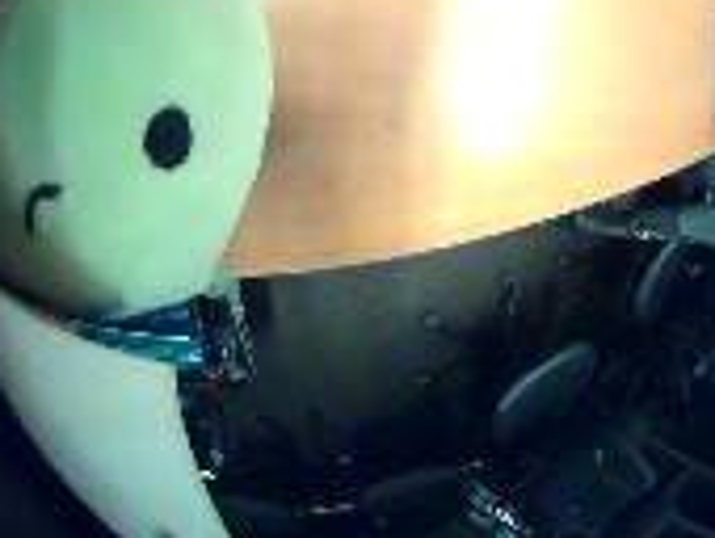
What's the z-distance of the point at <557, 329> from the camera, in centimeters? approx. 191.6 centimeters
depth of the point at <292, 304> relative to the point at <317, 212>, how much more
(in centimeters) approx. 99.1 centimeters
Estimate the camera's range to the point at <523, 275>. (in centimeters) approx. 151.3 centimeters
Can you tell if the point at <355, 220> is more than 70 centimeters away from the camera? no
Estimate the camera's range to the point at <712, 170>. (in centimeters) approx. 66.4 centimeters
dist the point at <292, 304> to the point at <523, 275>, in centimeters? approx. 106.8 centimeters
More than 20 centimeters between the camera and the point at <666, 107>? yes
Estimate, in the real 3D scene, the distance from the point at <317, 212> to the point at <355, 220>. (in centimeters) approx. 3.3 centimeters
